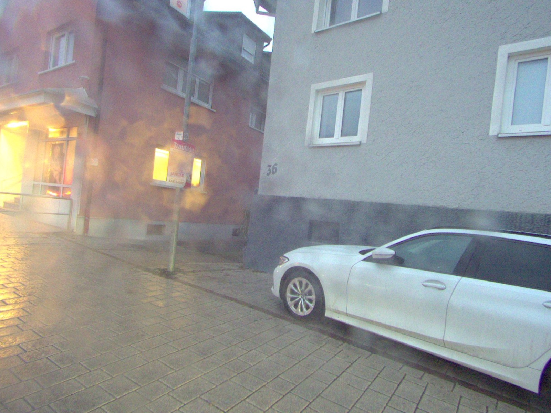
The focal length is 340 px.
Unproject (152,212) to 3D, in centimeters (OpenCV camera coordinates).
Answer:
(-421, 21, 1156)

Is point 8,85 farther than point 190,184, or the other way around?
point 8,85

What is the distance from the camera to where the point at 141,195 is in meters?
11.2

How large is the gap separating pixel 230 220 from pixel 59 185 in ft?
21.6

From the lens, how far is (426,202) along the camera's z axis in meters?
5.57

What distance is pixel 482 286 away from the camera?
3.12 metres

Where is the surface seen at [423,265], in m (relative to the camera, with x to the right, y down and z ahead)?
(1.52, 0.59, 3.49)

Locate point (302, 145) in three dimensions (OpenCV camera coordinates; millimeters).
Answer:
(576, -1256, 7283)

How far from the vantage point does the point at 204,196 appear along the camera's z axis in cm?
1348

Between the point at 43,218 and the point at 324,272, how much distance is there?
33.4ft

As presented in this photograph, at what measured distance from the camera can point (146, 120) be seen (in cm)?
1114

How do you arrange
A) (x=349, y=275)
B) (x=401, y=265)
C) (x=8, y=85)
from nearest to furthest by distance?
(x=401, y=265) < (x=349, y=275) < (x=8, y=85)

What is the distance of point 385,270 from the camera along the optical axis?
371 cm

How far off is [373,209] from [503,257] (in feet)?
9.79

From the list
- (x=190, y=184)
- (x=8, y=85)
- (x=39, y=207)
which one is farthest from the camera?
(x=8, y=85)

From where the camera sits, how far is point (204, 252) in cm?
1109

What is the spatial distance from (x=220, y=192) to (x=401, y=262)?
11.3 m

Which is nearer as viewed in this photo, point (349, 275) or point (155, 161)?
point (349, 275)

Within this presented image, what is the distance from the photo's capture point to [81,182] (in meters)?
9.58

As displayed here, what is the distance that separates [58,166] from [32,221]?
1967 mm

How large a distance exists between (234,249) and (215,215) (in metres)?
2.00

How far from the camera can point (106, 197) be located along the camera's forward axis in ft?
33.5

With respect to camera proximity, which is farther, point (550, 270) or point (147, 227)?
point (147, 227)
